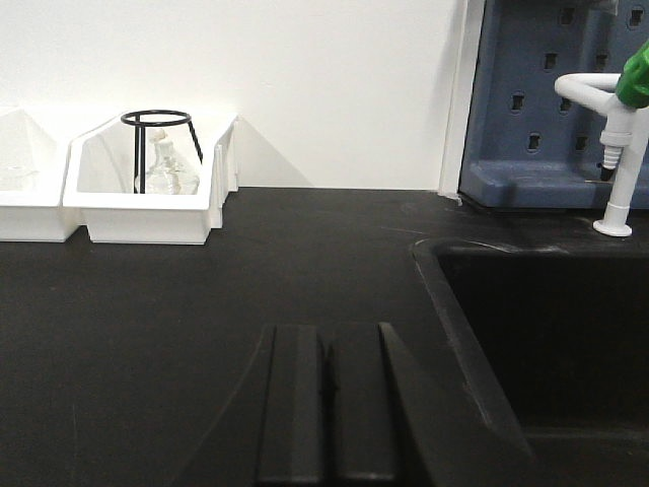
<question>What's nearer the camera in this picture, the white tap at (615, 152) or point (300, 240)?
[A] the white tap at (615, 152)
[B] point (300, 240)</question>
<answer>A</answer>
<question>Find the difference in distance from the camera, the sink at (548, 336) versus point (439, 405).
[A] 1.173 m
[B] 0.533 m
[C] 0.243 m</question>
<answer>B</answer>
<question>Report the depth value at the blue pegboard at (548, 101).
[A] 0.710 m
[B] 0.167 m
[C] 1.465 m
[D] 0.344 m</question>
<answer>A</answer>
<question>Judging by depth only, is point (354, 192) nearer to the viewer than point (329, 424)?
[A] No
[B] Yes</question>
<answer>A</answer>
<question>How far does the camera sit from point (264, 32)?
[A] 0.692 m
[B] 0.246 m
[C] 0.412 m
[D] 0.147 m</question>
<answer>A</answer>
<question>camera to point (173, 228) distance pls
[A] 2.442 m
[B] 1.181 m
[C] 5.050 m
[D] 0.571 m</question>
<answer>D</answer>
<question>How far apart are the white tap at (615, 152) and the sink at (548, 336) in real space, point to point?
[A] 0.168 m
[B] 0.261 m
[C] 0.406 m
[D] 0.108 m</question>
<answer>B</answer>
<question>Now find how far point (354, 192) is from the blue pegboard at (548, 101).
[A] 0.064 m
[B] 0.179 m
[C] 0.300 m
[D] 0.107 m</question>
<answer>C</answer>
